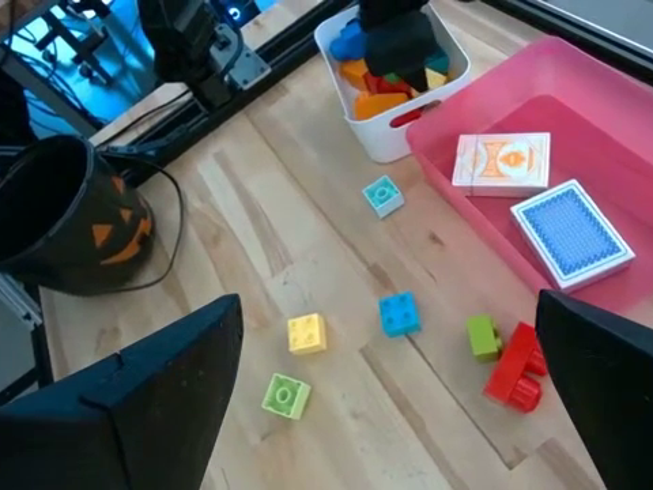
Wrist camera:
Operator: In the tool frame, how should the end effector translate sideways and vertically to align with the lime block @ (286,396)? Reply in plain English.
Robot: To center the lime block @ (286,396) on the tool axis, the gripper moves 78 millimetres left and 222 millimetres down.
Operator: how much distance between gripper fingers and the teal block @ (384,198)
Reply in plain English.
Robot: Straight-line range from the fingertips to the teal block @ (384,198): 366 millimetres.
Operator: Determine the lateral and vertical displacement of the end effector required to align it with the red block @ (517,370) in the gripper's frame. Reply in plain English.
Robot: The sideways and vertical offset from the gripper's axis to the red block @ (517,370) is 111 millimetres right and 157 millimetres down.
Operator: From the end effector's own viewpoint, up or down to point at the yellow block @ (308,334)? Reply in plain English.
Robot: In the camera picture, the jaws need to travel toward the yellow block @ (308,334) by going down.
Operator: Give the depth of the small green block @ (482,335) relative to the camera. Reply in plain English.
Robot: From the lens, the small green block @ (482,335) is about 362 millimetres away.
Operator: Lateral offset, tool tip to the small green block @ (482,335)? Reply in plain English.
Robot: I need to move sideways to line up with the small green block @ (482,335), and the move is 90 millimetres right.
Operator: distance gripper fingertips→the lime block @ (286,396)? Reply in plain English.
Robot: Measured from the fingertips, the lime block @ (286,396) is 334 millimetres away.
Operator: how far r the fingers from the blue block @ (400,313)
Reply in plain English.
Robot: Measured at the fingertips, my distance to the blue block @ (400,313) is 300 millimetres.
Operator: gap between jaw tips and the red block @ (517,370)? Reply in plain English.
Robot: Distance from the claw tips to the red block @ (517,370) is estimated at 269 millimetres.
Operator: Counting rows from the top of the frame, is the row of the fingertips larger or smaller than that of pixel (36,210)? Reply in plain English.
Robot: The row number is larger for the fingertips.
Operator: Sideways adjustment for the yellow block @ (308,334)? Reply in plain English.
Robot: The left/right gap between the gripper fingers and the yellow block @ (308,334) measures 59 millimetres left.
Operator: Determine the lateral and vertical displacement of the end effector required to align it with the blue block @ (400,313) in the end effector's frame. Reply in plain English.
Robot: The sideways and vertical offset from the gripper's axis to the blue block @ (400,313) is 27 millimetres right and 148 millimetres down.
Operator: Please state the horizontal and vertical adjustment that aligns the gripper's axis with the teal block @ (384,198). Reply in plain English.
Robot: The in-plane displacement from the gripper axis to the teal block @ (384,198) amounts to 16 millimetres right and 67 millimetres down.
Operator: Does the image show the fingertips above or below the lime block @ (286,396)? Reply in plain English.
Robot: The fingertips appear above the lime block @ (286,396) in the image.
